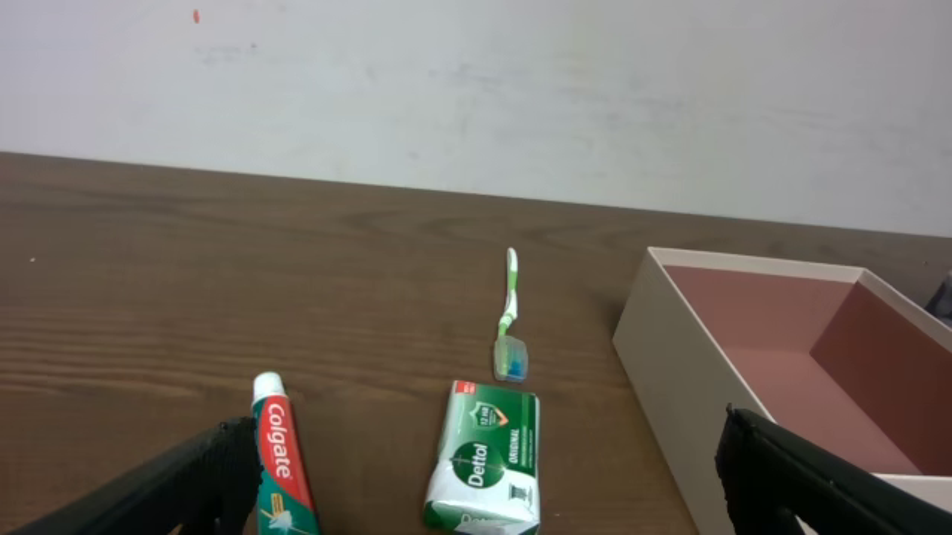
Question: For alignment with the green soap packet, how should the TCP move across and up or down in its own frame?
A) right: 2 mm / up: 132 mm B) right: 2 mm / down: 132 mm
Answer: B)

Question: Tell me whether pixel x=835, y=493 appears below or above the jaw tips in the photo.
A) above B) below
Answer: B)

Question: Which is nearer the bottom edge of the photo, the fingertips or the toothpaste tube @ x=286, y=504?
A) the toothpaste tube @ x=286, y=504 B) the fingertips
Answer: A)

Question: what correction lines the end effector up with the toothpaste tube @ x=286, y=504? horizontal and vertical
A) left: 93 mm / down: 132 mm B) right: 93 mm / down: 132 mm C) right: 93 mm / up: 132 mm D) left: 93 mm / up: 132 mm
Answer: A)

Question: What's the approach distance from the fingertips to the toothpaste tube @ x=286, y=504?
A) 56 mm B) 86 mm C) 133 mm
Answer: B)

